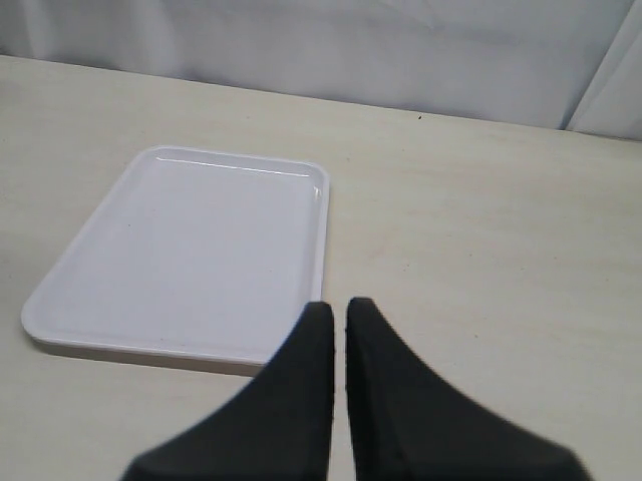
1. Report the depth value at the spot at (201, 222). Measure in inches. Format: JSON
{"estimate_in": 16.9}
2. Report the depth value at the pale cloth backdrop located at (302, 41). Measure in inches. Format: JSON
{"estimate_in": 24.4}
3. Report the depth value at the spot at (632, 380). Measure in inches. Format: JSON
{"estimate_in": 13.2}
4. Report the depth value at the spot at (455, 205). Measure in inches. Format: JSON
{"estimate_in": 19.2}
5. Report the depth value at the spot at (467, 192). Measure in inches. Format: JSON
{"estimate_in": 20.1}
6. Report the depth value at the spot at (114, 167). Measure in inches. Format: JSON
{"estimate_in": 19.2}
